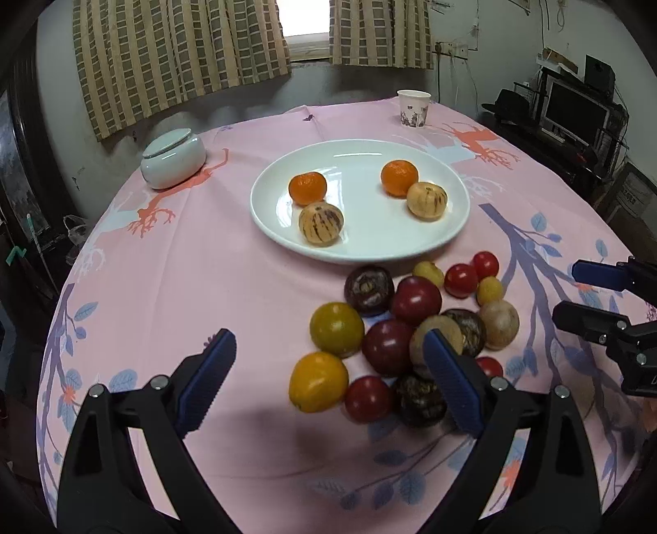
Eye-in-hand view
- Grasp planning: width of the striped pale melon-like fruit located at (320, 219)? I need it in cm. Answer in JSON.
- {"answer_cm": 4.1}
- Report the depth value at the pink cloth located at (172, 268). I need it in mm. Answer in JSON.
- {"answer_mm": 250}
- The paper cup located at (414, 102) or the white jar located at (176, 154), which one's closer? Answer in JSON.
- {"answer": "white jar"}
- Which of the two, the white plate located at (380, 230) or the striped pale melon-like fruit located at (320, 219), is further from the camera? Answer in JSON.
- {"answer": "white plate"}
